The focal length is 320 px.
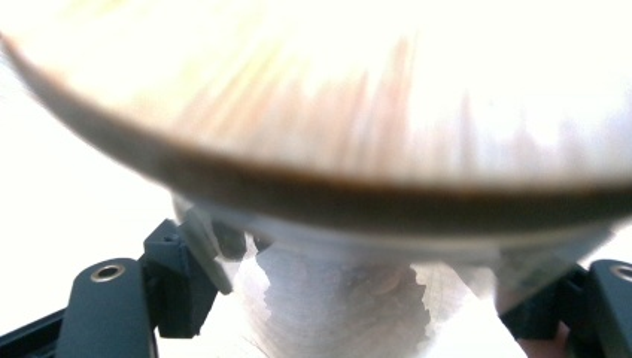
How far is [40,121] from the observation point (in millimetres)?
254

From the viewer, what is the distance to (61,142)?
0.242 m

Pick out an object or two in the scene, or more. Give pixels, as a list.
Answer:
- jar (351, 299)
